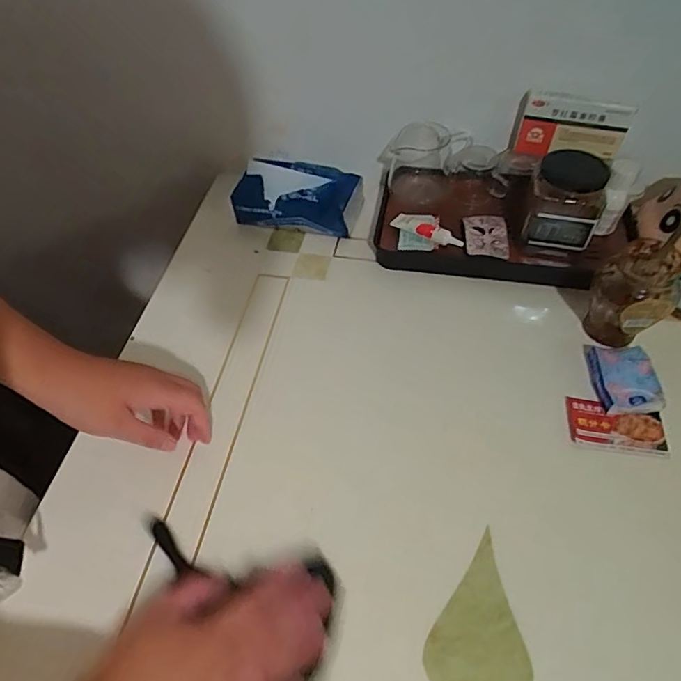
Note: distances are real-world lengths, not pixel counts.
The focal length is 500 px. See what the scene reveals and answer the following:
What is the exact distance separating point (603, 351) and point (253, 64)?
501 mm

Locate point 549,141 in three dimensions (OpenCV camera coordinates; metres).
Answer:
(0.261, -0.249, 0.627)

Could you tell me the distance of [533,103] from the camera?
0.587m

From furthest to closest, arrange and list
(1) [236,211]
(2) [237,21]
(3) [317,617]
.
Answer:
1. (1) [236,211]
2. (2) [237,21]
3. (3) [317,617]

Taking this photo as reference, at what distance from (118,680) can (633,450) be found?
47.1cm

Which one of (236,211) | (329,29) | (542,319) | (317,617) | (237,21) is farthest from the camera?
(236,211)

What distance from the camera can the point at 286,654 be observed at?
0.370 m

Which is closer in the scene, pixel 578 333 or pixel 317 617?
pixel 317 617

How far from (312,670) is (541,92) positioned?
0.610 m

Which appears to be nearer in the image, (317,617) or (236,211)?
(317,617)

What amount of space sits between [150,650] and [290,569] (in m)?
0.115

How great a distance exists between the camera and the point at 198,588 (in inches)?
15.65

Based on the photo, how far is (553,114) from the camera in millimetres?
592

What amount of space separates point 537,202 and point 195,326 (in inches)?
16.25

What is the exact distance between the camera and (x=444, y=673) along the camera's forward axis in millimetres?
380

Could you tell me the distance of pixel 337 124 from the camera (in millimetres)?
637

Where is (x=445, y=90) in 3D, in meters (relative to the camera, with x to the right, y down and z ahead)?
(0.120, -0.286, 0.572)

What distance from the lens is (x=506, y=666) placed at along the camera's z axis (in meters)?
0.377

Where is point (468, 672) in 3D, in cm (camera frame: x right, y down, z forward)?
(9.6, 25.0, 37.8)

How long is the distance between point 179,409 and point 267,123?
1.438ft

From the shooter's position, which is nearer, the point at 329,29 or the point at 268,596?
the point at 268,596

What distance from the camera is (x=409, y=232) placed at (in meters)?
0.624

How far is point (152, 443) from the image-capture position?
1.414 ft
